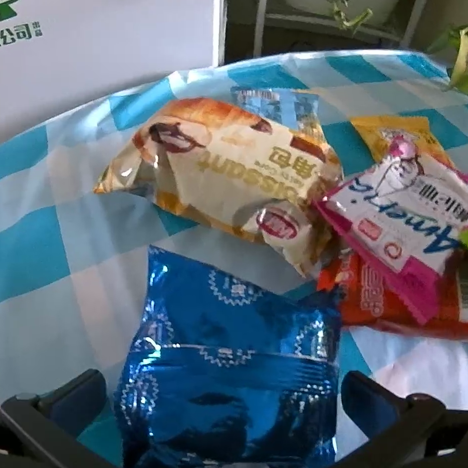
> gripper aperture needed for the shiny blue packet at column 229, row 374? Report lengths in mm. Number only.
70
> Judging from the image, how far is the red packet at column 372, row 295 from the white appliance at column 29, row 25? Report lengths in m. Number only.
0.335
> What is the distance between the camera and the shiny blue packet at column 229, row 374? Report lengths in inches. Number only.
4.3
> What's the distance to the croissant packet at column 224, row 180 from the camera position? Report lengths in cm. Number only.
16.1
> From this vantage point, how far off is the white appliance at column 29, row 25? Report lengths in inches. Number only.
9.0
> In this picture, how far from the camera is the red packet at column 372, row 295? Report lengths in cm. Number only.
14.5
